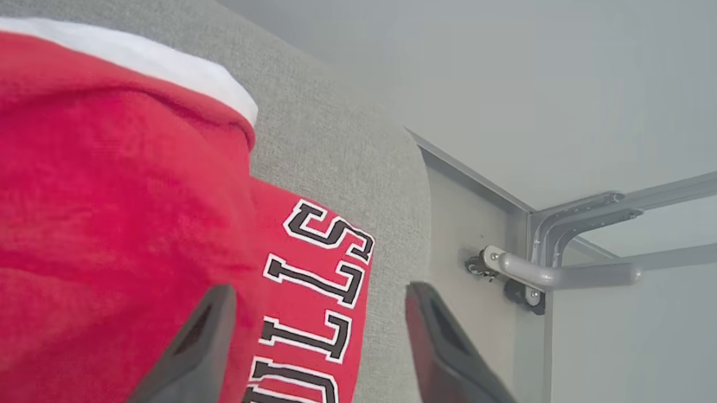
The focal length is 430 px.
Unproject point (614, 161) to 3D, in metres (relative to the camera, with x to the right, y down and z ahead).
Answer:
(0.373, -0.056, 0.672)

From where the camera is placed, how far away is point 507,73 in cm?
57.7

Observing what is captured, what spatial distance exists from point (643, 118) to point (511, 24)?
22.8 cm

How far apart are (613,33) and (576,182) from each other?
28.4 cm

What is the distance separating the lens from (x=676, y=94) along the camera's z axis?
1.817 feet

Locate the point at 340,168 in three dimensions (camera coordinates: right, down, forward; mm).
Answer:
(-13, -21, 277)

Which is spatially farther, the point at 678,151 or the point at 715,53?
the point at 678,151

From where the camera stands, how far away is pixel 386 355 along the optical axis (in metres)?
0.244

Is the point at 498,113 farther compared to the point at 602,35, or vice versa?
the point at 498,113

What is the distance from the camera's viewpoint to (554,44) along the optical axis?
530mm

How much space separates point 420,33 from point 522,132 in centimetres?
22.3

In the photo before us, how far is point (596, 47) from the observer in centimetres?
52.3

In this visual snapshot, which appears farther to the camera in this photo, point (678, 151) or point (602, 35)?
point (678, 151)

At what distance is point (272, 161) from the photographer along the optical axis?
0.250 metres

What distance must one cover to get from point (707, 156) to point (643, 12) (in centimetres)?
27.2

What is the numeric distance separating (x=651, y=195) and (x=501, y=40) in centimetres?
38.9

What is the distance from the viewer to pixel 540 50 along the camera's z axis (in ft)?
1.767

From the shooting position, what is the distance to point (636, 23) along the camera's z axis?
0.489 m

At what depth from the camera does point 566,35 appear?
0.518 metres

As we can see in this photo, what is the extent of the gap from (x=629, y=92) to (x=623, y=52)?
0.065 m

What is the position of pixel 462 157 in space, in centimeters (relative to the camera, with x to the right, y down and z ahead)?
(16.7, -6.9, 73.4)
